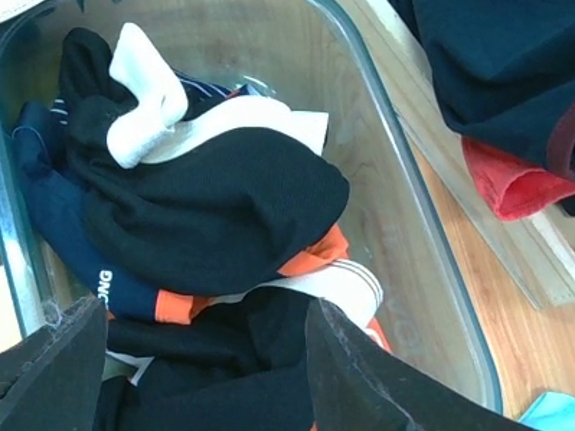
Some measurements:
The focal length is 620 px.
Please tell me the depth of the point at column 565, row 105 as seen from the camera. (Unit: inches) 13.3 inches
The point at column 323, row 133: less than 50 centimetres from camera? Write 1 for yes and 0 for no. 1
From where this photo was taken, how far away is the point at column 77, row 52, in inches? 14.7 inches
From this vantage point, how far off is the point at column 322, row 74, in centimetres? 44.3 centimetres
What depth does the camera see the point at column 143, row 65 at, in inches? 14.2 inches
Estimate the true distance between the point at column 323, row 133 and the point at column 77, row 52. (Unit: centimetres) 15.9 centimetres
